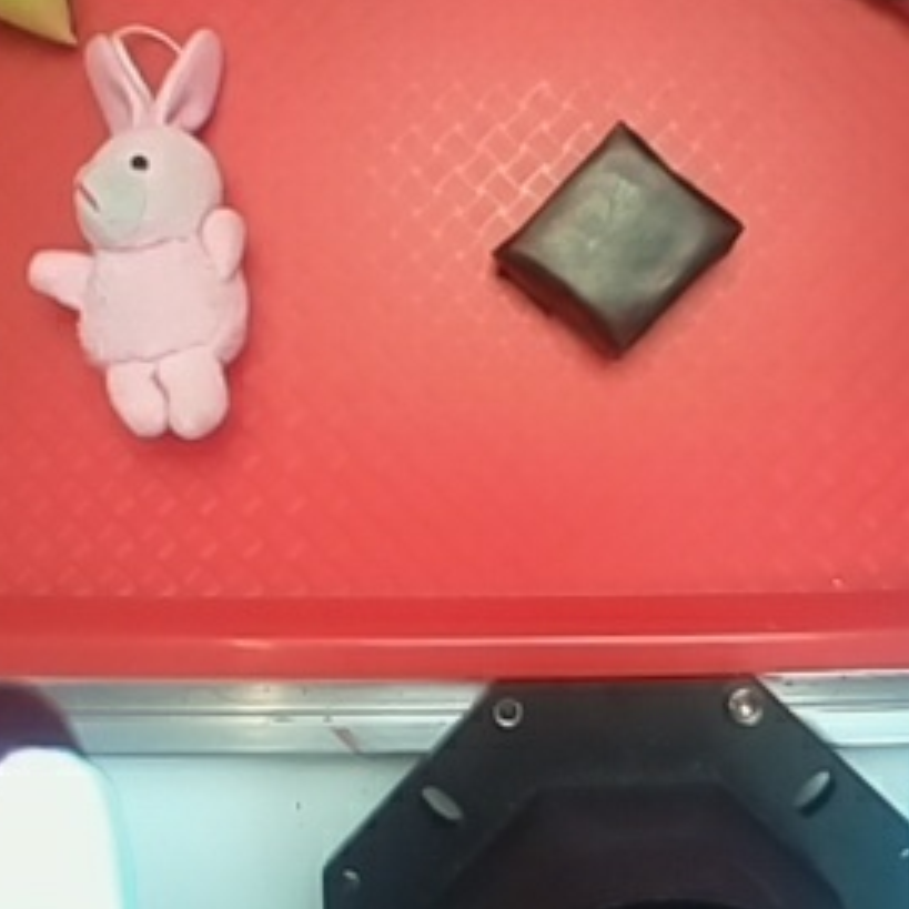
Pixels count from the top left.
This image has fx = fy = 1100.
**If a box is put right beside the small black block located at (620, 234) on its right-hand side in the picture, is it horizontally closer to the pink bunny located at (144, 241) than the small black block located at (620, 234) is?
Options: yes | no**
no

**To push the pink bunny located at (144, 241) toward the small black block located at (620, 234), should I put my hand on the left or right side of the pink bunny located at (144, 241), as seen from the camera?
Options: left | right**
left

